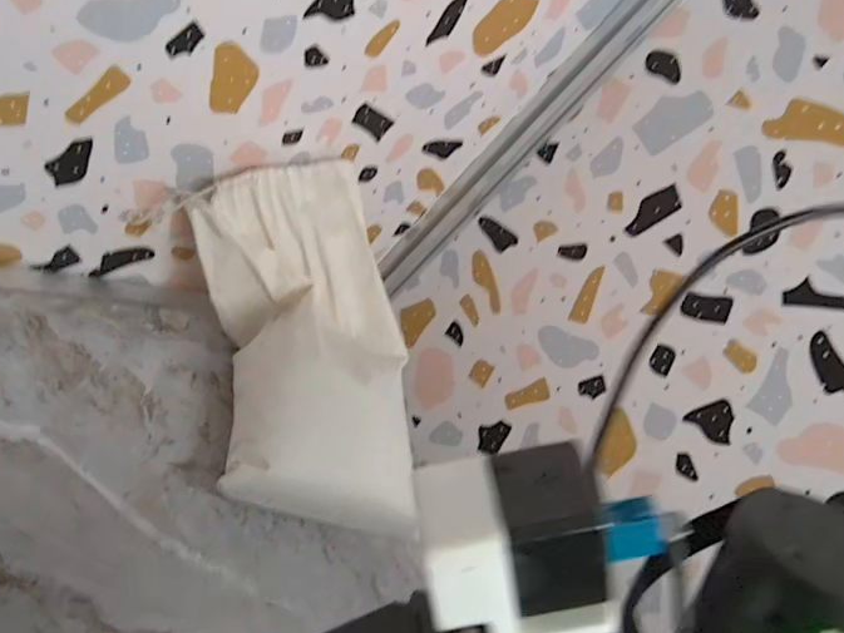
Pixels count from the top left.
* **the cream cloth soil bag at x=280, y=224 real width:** 5.5 in
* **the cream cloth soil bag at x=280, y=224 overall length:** 10.8 in
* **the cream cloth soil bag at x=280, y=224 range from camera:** 27.7 in
